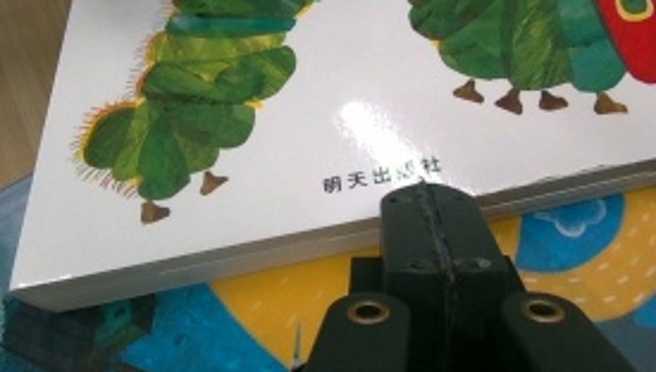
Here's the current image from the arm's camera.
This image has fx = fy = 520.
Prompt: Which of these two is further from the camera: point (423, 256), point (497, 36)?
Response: Point (497, 36).

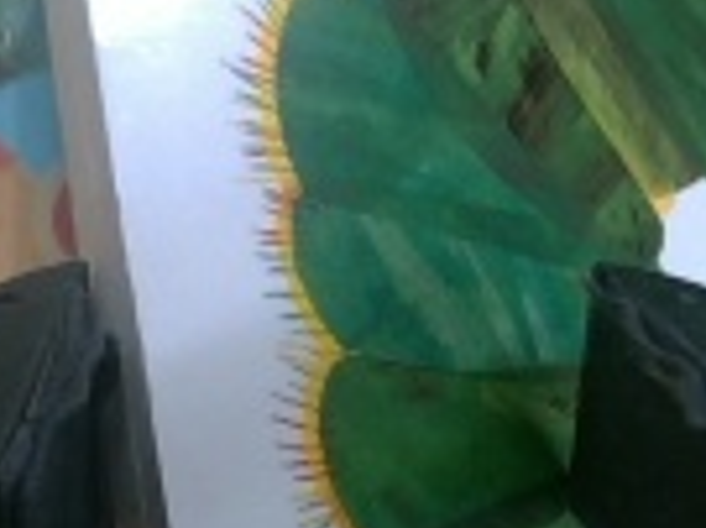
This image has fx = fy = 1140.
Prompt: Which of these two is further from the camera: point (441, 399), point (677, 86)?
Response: Point (677, 86).

